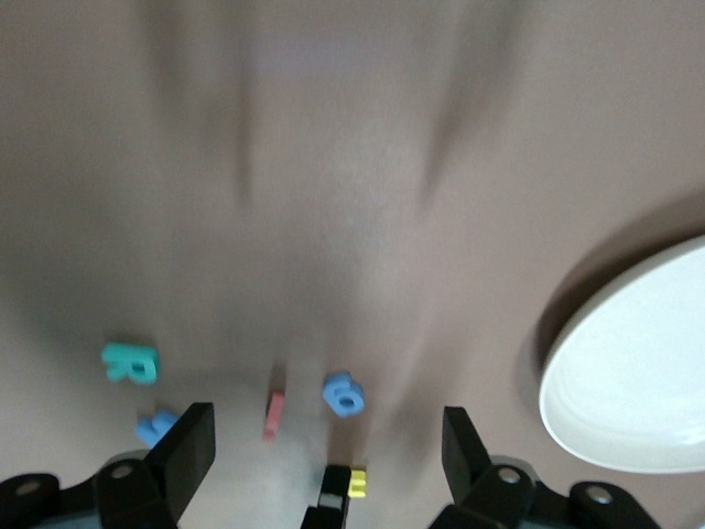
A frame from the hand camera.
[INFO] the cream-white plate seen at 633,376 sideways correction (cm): right 18.7
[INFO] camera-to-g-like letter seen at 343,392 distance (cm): 28.6
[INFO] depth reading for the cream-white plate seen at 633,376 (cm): 27.0
